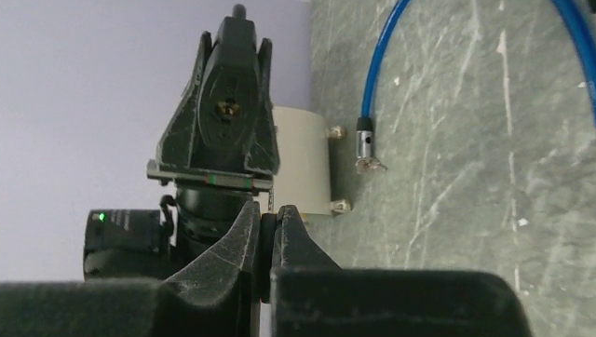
the surface at (32, 229) depth value ... 0.698 m
depth to the surface at (139, 43) ... 0.780 m
the surface at (206, 215) depth ... 0.281 m
the surface at (501, 43) z distance from camera ... 0.378 m
